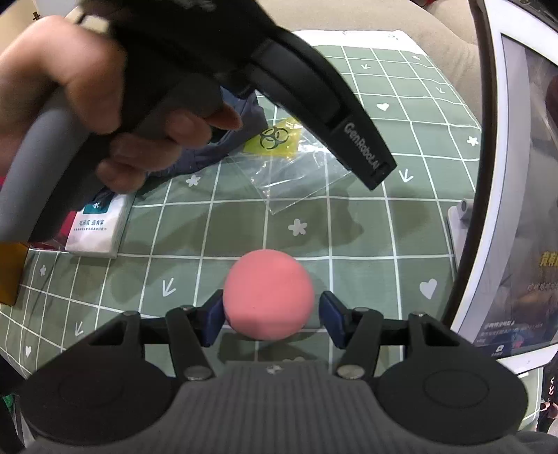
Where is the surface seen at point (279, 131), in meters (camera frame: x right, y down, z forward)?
(0.004, -0.094, 0.225)

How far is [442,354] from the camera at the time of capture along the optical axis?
6.1 centimetres

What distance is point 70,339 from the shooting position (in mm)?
168

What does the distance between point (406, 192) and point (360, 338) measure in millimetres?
150

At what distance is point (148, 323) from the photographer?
0.293ft

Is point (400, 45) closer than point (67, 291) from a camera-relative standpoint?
No

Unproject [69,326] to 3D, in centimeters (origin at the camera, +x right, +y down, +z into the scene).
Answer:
(-18.8, 8.3, 17.3)

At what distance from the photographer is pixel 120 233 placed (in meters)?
0.202

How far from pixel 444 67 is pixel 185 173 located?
55.9cm

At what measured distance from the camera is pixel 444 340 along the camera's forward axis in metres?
0.073

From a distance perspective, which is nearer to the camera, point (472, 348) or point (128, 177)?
point (472, 348)

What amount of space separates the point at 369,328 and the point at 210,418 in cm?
6.3

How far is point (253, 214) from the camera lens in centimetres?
19.7

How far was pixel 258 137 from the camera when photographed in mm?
224

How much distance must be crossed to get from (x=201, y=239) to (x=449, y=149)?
0.787 ft

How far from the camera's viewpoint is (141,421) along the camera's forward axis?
0.040 meters

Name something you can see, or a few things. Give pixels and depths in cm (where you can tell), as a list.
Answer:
- green checked tablecloth (366,238): 17.7 cm
- dark blue cloth (223,146): 21.7 cm
- orange box (10,272)
- white tissue pack (99,224): 19.7 cm
- pink foam ball (268,294): 12.5 cm

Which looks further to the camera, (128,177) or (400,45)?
(400,45)
